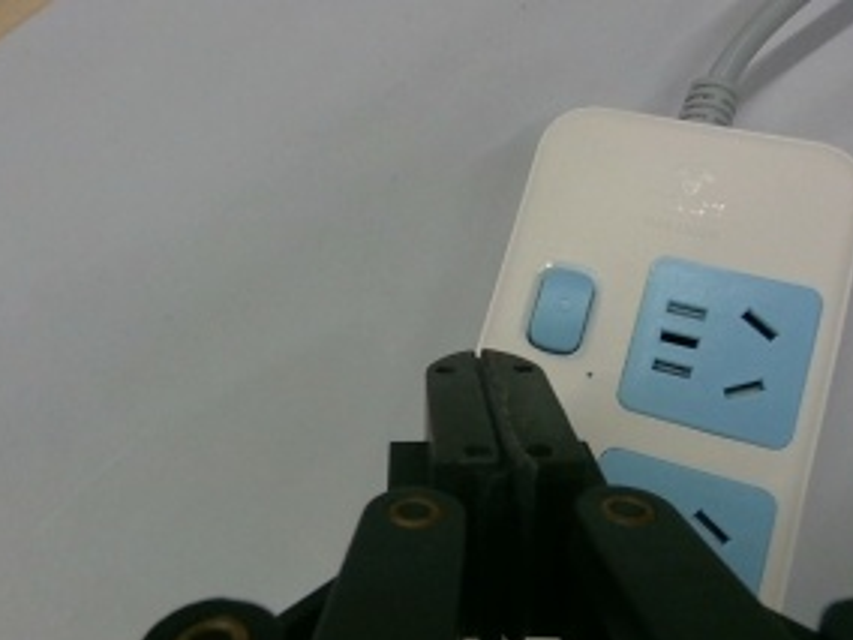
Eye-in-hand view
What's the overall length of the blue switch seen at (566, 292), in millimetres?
18 millimetres.
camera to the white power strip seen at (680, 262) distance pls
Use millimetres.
137 millimetres.
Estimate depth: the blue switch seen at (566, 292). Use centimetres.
14.0 centimetres.
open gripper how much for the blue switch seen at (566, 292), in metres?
0.011 metres.
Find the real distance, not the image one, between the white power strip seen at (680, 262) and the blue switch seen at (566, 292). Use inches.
1.0 inches.
